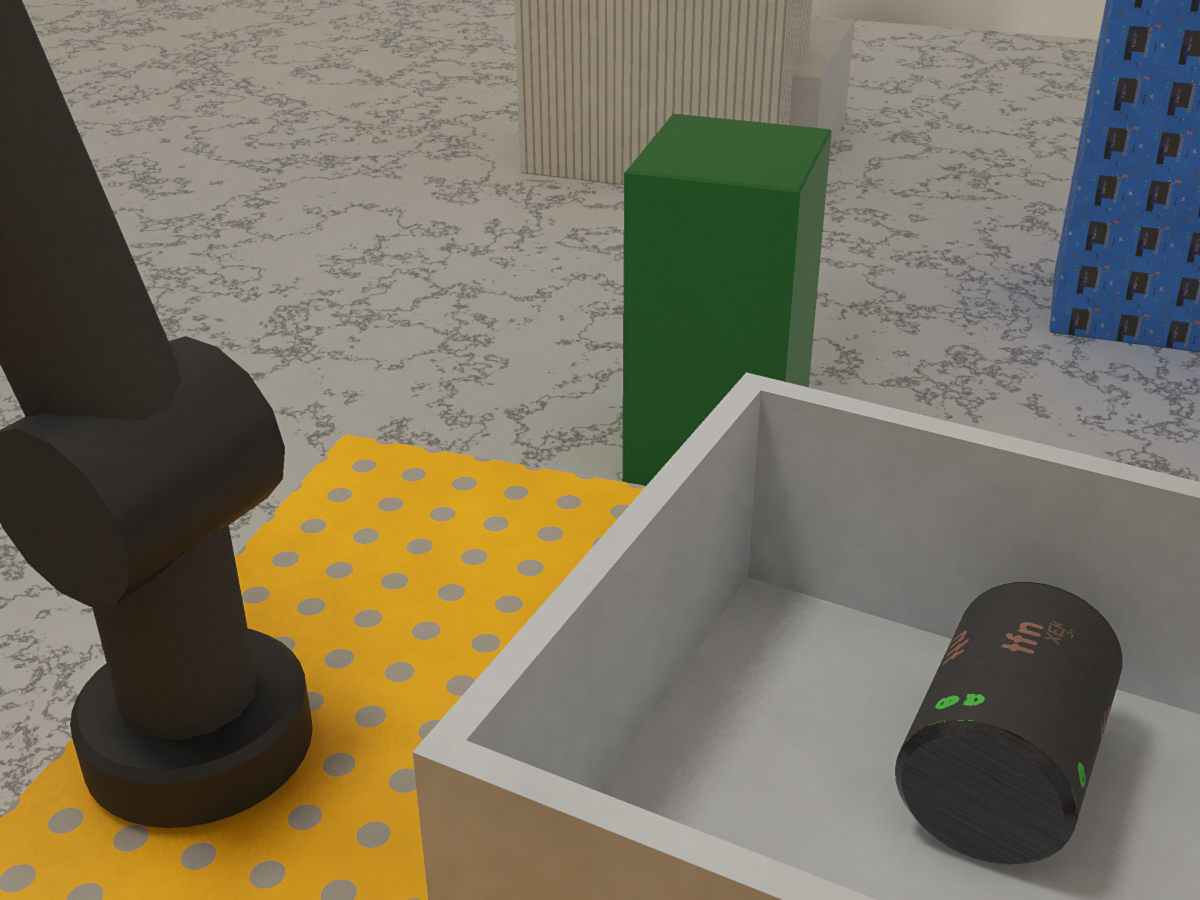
distance from camera to the can seen at (1012,724) - 0.5m.
depth of the spot at (547,434) - 2.5m.
the spot at (5,391) / the can seen at (1012,724) distance - 2.4m.
the spot at (349,57) camera range - 4.4m.
less depth (the spot at (207,282) vs the spot at (115,704)) - The spot at (115,704).
the spot at (5,391) depth (from camera) - 2.6m.
